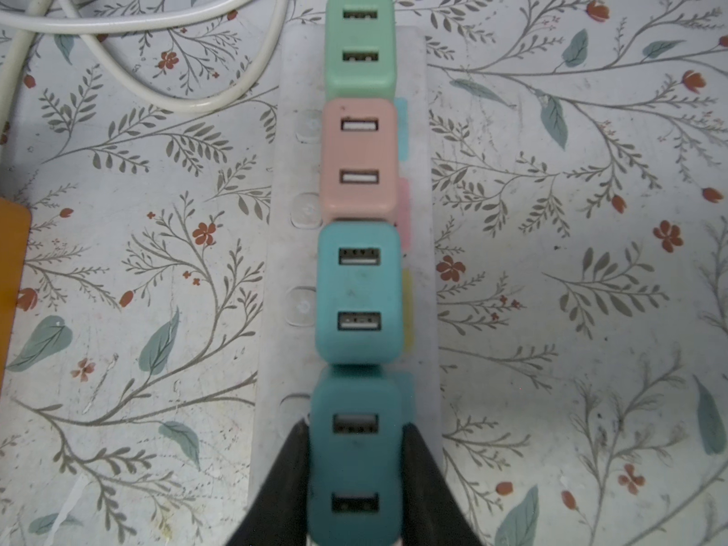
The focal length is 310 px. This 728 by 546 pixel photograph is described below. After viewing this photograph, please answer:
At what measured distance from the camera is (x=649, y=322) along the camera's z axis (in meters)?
0.169

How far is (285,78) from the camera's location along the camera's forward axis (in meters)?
0.157

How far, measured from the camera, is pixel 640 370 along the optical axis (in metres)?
0.164

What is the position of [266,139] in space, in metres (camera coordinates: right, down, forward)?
(-0.059, -0.076, 0.182)

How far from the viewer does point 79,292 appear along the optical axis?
0.161 m

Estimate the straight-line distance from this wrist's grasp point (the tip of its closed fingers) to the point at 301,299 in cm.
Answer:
6.0

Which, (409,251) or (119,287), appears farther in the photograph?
(119,287)

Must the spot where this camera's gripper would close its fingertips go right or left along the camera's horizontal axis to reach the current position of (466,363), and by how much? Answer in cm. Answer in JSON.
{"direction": "right", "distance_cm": 5.6}

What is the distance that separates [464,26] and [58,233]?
0.903ft

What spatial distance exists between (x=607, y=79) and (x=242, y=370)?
276 mm

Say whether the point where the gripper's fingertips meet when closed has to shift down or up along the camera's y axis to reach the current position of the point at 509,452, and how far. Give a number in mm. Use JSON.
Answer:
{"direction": "down", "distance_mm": 34}

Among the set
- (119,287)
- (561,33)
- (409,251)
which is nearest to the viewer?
(409,251)

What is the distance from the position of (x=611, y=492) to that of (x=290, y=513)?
6.66 inches

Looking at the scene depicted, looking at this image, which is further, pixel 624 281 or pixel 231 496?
pixel 624 281

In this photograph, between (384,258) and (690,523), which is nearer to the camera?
(384,258)

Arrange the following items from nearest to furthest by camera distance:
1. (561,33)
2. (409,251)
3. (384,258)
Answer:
(384,258) → (409,251) → (561,33)

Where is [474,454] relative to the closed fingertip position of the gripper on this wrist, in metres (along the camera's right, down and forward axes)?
(0.058, 0.035, 0.058)

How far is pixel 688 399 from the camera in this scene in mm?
162

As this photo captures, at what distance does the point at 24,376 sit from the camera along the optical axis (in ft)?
0.500

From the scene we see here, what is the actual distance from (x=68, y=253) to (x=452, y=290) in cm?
21.2

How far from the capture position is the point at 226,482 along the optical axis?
0.147 meters

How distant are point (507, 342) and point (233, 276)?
0.151m

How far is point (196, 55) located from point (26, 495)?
241 millimetres

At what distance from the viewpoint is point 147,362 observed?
15.6cm

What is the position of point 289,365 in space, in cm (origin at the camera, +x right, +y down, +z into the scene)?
(-3.2, 3.7, 13.0)

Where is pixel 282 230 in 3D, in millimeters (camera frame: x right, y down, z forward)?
(-38, -18, 141)

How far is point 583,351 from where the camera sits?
165mm
